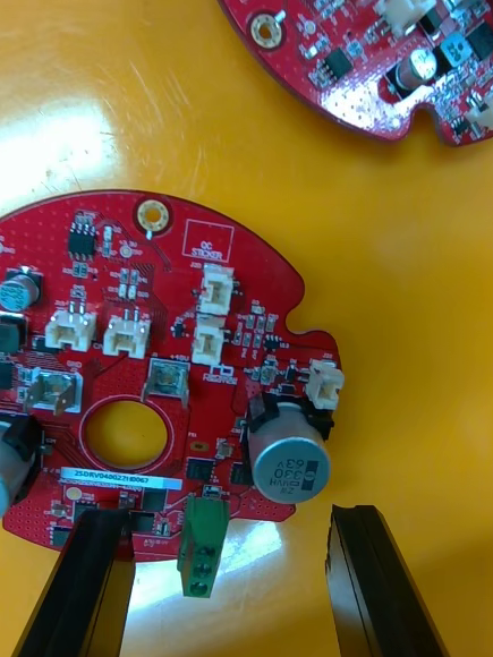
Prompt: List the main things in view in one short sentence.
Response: Two red circuit boards lie on a shiny yellow-orange surface, with two dark gripper fingers at the bottom edge.

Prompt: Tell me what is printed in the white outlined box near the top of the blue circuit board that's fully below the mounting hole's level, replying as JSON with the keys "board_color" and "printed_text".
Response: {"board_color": "red, not blue", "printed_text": "QC STICKER"}

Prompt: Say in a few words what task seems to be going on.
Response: Picking up or handling electronic parts

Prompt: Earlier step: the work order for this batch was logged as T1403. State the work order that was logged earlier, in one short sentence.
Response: The work order logged earlier was T1403.

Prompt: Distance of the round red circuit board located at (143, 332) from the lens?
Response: 0.092 meters.

